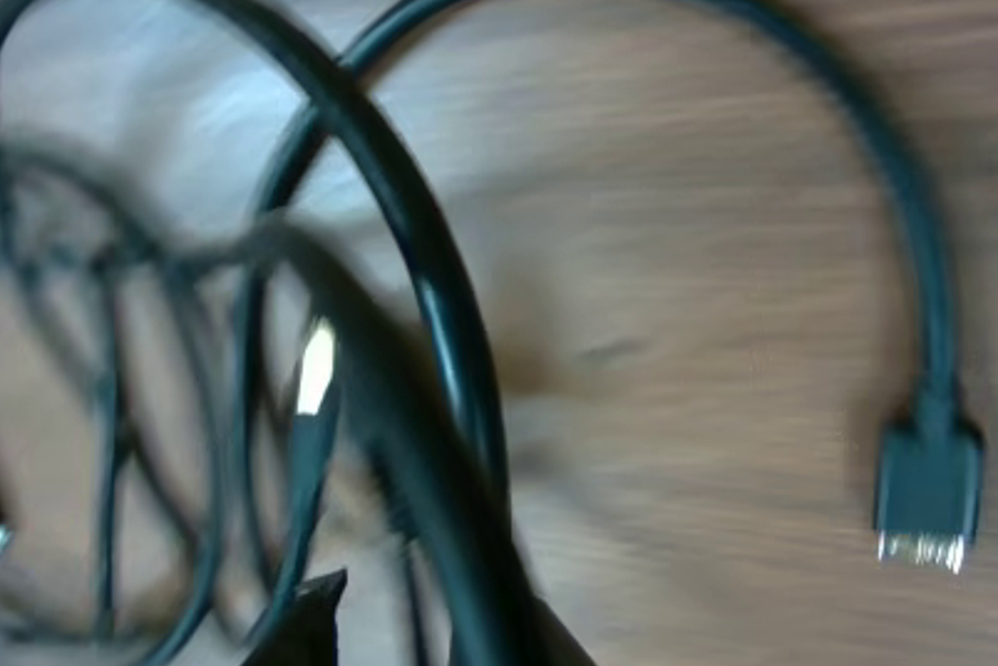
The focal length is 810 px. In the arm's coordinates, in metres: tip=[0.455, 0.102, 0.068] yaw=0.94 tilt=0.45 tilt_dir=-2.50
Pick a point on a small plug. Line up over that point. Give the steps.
Small plug: pixel (932, 451)
Going straight down, the gripper lands at: (587, 410)
Gap right in the picture ≈ 0.059 m
Gap up in the picture ≈ 0.004 m
Picture right, in the arm's axes = (cos(yaw), sin(yaw)) = (cos(0.94), sin(0.94)) = (0.590, 0.808)
Picture up, in the arm's axes = (-sin(yaw), cos(yaw)) = (-0.808, 0.590)
Move = gap right × picture right + gap up × picture up = 0.059 × (0.590, 0.808) + 0.004 × (-0.808, 0.590) = (0.032, 0.050) m
New position = tip + move = (0.455, 0.102) + (0.032, 0.050) = (0.487, 0.152) m
Distance to move = √(0.032² + 0.050²) = 0.059 m
Lined up before the move (within 0.02 m)? 0.059 ≥ 0.02, so no
